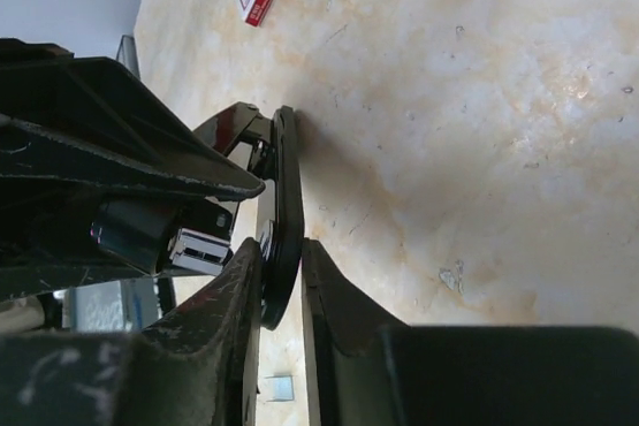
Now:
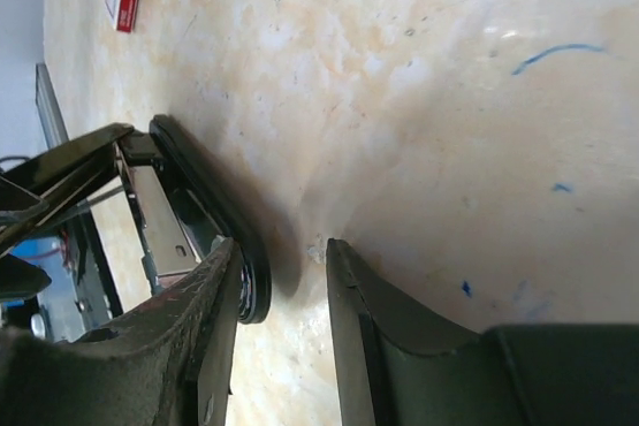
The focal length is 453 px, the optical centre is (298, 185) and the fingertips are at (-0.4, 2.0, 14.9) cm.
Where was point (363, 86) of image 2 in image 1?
[553, 130]
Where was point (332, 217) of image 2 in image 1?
[481, 247]
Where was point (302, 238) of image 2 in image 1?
[436, 261]
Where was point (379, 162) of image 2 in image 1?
[557, 206]
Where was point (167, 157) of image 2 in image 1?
[273, 145]
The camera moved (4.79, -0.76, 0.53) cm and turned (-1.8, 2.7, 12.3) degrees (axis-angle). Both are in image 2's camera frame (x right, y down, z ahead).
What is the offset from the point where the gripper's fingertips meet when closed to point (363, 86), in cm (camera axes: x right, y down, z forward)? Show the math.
Same point in image 1: (553, 130)
Lens distortion: small
Without the rotation = (553, 130) rotated by (1.8, -2.7, -12.3) degrees = (509, 67)
Disparity in x = 509 - 363 = 146 px
Pixels from centre = 509 - 298 = 211 px
Depth = (focal length * move right - pixels from centre * move ahead) / disparity = (453 * 4.79 - 211 * 0.53) / 146 = (2169.87 - 111.83) / 146 = 2058.04 / 146 = 14.1 cm
Right of the camera = (x - centre x) * depth / focal length = (363 - 298) * 14.1 / 453 = 2.0 cm
Down from the camera = (y - centre y) * depth / focal length = (86 - 185) * 14.1 / 453 = -3.1 cm
From the fingertips = (right, down, depth) - fingertips = (2.0, -3.1, 14.1) - (-0.4, 2.0, 14.9) = (2.4, -5.1, -0.8) cm
Would the fingertips close on that exact spot? no
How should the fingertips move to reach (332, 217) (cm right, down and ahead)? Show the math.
Same point in image 1: (481, 247)
Lens distortion: small
Without the rotation = (481, 247) rotated by (1.8, -2.7, -12.3) degrees = (464, 194)
Disparity in x = 464 - 332 = 132 px
Pixels from centre = 464 - 298 = 166 px
Depth = (focal length * move right - pixels from centre * move ahead) / disparity = (453 * 4.79 - 166 * 0.53) / 132 = (2169.87 - 87.98) / 132 = 2081.89 / 132 = 15.8 cm
Right of the camera = (x - centre x) * depth / focal length = (332 - 298) * 15.8 / 453 = 1.2 cm
Down from the camera = (y - centre y) * depth / focal length = (217 - 185) * 15.8 / 453 = 1.1 cm
From the fingertips = (right, down, depth) - fingertips = (1.2, 1.1, 15.8) - (-0.4, 2.0, 14.9) = (1.6, -0.9, 0.9) cm
Would the fingertips close on that exact spot? maybe
